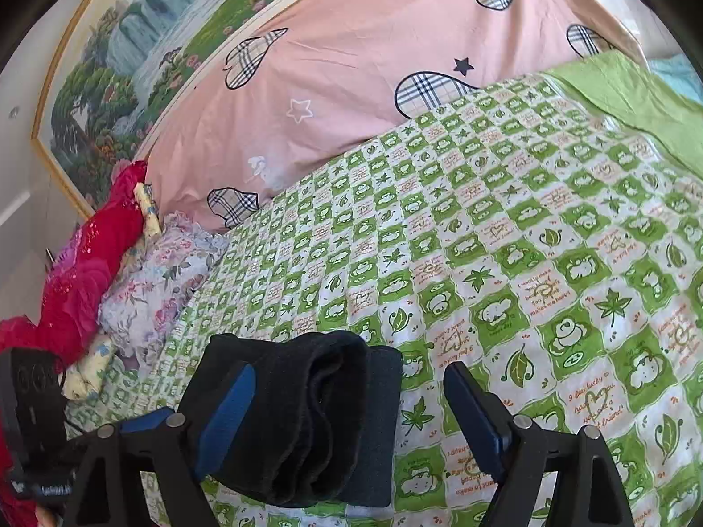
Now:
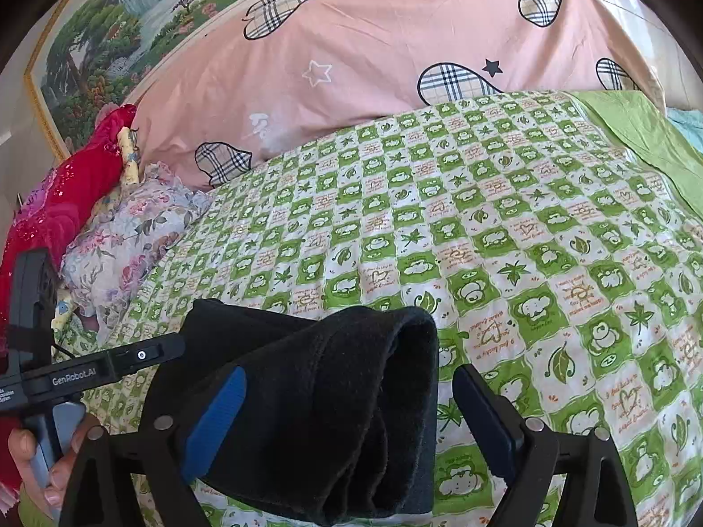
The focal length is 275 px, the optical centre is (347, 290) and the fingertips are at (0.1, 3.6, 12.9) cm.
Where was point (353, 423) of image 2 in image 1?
[290, 422]
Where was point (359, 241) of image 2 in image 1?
[348, 267]
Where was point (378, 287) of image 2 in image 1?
[360, 308]
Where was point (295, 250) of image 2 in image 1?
[298, 282]
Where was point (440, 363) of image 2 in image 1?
[407, 374]
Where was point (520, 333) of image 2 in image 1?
[478, 340]
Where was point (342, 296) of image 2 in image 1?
[332, 320]
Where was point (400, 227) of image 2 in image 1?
[384, 248]
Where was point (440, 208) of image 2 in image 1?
[420, 223]
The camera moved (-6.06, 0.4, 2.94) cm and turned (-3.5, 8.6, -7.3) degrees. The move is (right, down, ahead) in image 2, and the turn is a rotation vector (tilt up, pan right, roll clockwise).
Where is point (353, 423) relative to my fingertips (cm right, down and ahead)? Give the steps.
Match in image 1: (290, 422)
Lens distortion: too large to triangulate
Estimated depth ≈ 11.2 cm
Right of the camera ≈ 0.2 cm
Down from the camera ≈ 5.9 cm
Offset = (right, down, depth) - fingertips = (0.2, 5.9, 11.2) - (0.1, 3.6, 12.9) = (0.1, 2.3, -1.7) cm
Between the fingers? maybe
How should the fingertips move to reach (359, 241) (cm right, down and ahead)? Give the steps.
Match in image 1: (348, 267)
Lens distortion: small
Without the rotation = (348, 267) rotated by (3.5, -8.6, 7.3) degrees = (310, 247)
Parallax in x = 310 - 359 = -49 px
Pixels from centre = 310 - 347 = -37 px
Depth = (focal length · move right - pixels from centre · move ahead) / parallax = (275 · (-6.06) - (-37) · 2.94) / (-49) = (-1666.5 - (-108.78)) / (-49) = -1557.72 / (-49) = 31.8 cm
Right of the camera = (x - centre x) · depth / focal length = (359 - 347) · 31.8 / 275 = 1.4 cm
Down from the camera = (y - centre y) · depth / focal length = (241 - 290) · 31.8 / 275 = -5.7 cm
Offset = (right, down, depth) - fingertips = (1.4, -5.7, 31.8) - (0.1, 3.6, 12.9) = (1.3, -9.3, 18.9) cm
Between the fingers? no
